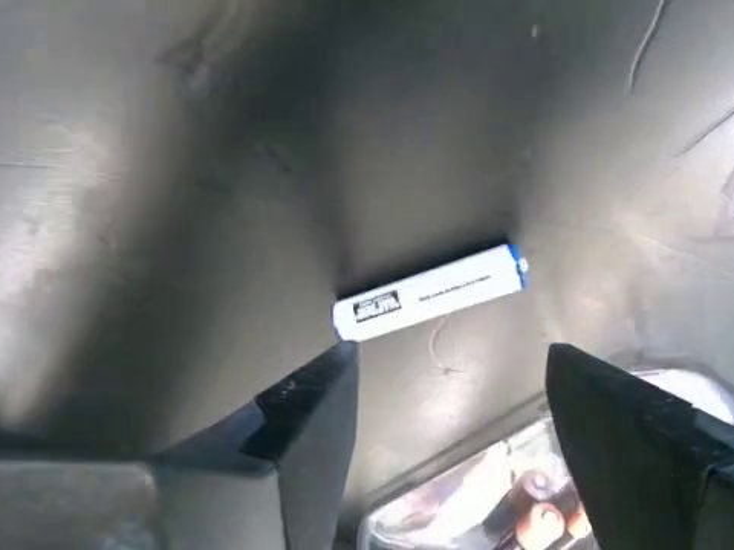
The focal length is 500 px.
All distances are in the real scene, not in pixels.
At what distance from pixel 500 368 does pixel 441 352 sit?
0.020 m

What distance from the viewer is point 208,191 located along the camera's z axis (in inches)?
3.94

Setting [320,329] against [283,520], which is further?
[320,329]

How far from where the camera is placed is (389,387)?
146mm

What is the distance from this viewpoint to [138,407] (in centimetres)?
15.1

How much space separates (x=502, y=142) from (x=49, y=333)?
0.119 meters

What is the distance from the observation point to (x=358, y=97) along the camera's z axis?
0.286 feet

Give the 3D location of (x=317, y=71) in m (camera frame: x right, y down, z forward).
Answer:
(-0.008, -0.034, 0.084)

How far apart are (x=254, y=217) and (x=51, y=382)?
0.087 meters

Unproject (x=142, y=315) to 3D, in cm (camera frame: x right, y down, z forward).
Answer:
(-5.5, 1.0, 12.4)

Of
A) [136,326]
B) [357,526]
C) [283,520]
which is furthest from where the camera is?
[357,526]

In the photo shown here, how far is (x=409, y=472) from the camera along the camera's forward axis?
18.1 cm

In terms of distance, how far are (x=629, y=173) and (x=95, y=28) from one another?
0.099 metres

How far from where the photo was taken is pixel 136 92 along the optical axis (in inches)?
3.42

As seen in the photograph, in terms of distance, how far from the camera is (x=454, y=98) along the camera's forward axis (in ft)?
0.287

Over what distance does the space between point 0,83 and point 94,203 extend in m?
0.025

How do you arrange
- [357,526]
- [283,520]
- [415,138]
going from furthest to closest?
[357,526] > [415,138] > [283,520]

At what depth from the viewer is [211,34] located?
8.0cm

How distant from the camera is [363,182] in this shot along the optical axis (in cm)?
9.9

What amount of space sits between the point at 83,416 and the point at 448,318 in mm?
116

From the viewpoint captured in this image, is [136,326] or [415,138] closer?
[415,138]

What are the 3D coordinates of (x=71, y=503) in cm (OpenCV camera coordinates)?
(-2.2, 1.7, 3.7)

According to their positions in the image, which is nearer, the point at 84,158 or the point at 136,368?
the point at 84,158
